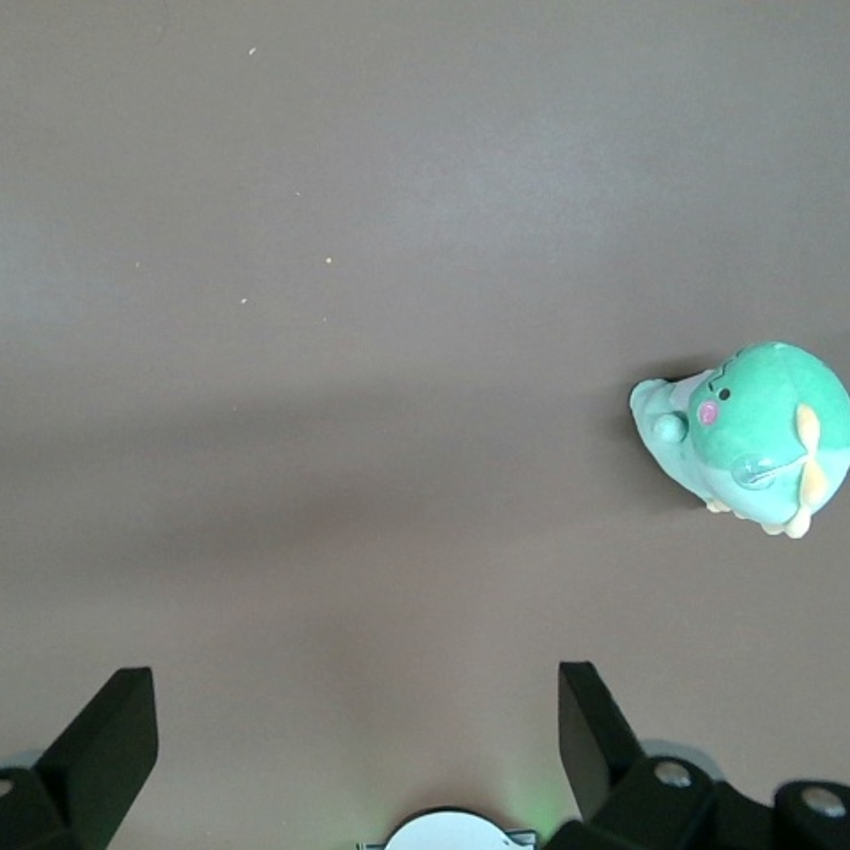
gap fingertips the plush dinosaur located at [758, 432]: 37.4 centimetres.
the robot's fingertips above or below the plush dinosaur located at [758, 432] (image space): Below.
